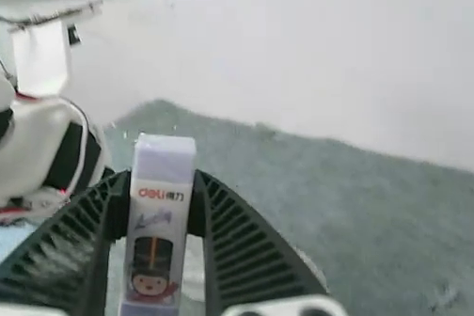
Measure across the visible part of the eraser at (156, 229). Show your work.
Real size ~ 1.7 cm
Edges: (127, 227), (186, 232)
Size in pixels = sqrt((186 - 127)**2 + (232 - 227)**2) = 59 px
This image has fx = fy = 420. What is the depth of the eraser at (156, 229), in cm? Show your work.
Distance from the camera = focal length * real size / size in pixels = 420 * 1.7 / 59 = 12.1 cm
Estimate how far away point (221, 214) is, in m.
0.107
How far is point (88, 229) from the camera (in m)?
0.100
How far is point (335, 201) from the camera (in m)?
0.441
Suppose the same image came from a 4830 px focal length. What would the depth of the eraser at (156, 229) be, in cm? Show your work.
Distance from the camera = focal length * real size / size in pixels = 4830 * 1.7 / 59 = 139.2 cm
